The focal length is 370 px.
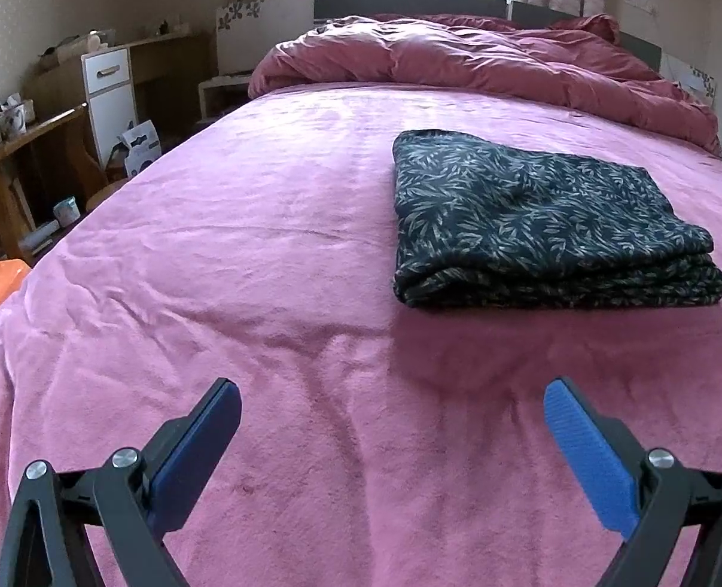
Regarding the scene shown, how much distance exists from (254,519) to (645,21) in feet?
8.185

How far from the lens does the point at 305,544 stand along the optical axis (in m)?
0.125

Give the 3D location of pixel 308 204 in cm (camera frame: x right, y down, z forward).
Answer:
(-4.9, -8.2, 33.2)

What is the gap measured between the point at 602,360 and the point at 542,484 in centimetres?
10.1

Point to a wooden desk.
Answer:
(5,202)

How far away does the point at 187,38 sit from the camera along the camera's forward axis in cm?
147.0

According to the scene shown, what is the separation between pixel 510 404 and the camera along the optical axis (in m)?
0.179

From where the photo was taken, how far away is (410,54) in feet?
2.881

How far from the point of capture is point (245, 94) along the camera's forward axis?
1513 mm

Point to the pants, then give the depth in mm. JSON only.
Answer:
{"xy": [547, 224], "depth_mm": 232}

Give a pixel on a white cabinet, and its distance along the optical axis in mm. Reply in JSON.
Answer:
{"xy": [109, 100], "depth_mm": 1051}

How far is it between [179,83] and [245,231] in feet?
6.169

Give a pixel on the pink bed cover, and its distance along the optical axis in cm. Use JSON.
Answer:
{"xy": [271, 267], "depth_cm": 26.2}

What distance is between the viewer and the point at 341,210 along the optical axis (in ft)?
1.050

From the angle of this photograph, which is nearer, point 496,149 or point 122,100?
point 496,149

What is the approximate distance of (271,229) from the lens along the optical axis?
0.984 feet

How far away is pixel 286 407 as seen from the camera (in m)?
0.180

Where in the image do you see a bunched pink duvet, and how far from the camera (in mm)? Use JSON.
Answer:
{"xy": [480, 64], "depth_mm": 869}

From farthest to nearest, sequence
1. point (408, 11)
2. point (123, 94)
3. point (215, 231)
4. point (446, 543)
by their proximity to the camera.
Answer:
point (408, 11) → point (123, 94) → point (215, 231) → point (446, 543)

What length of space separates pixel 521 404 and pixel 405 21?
1503mm

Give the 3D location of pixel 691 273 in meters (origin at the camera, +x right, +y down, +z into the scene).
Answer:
(0.274, -0.014, 0.215)

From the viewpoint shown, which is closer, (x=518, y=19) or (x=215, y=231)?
(x=215, y=231)
